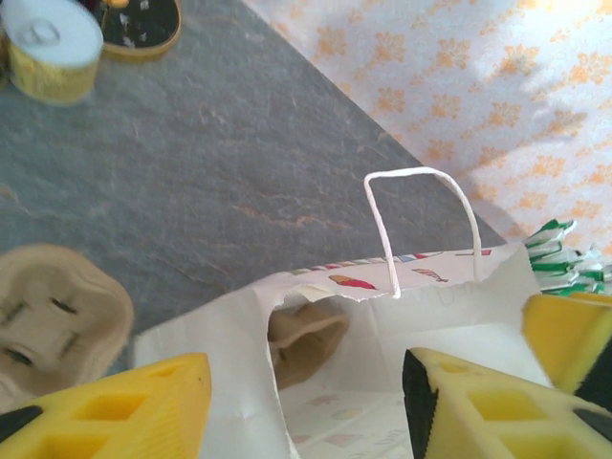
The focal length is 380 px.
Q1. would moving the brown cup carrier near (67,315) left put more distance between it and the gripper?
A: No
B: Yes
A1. B

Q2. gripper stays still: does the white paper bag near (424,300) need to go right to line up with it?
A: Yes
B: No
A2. B

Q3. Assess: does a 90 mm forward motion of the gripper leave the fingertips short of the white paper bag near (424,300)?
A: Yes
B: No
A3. A

